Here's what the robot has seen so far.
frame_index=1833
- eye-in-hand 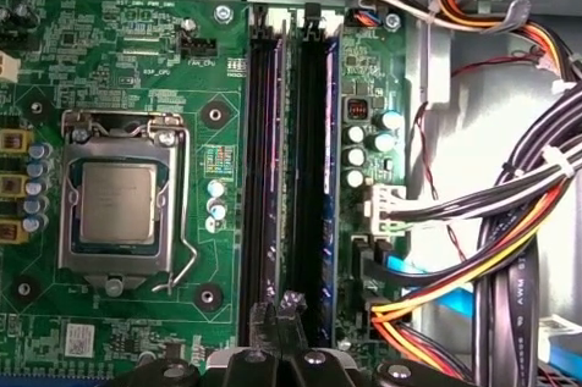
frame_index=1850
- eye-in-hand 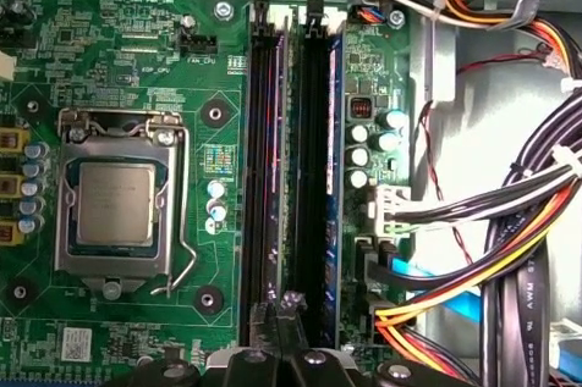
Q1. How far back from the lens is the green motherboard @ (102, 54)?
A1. 201 mm

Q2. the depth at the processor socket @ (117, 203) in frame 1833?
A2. 195 mm

